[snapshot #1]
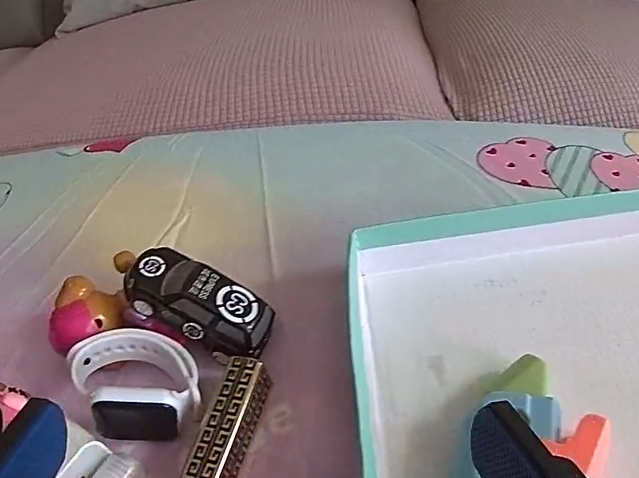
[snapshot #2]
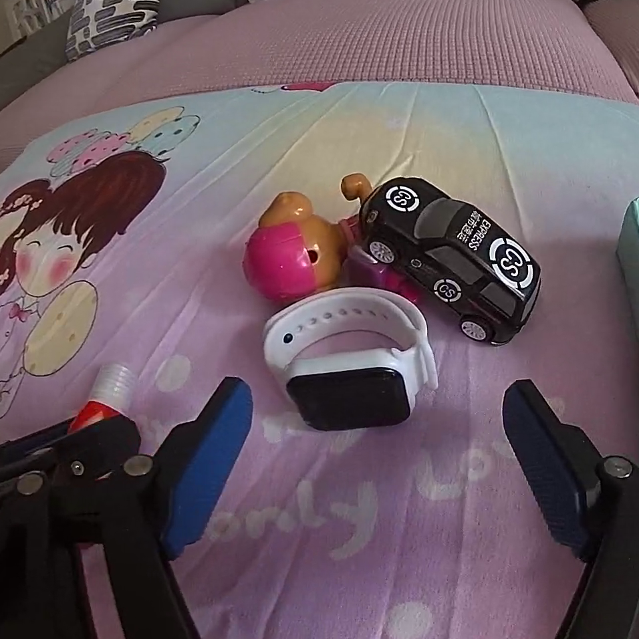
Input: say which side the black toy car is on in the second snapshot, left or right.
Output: Right
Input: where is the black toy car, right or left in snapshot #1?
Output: Left
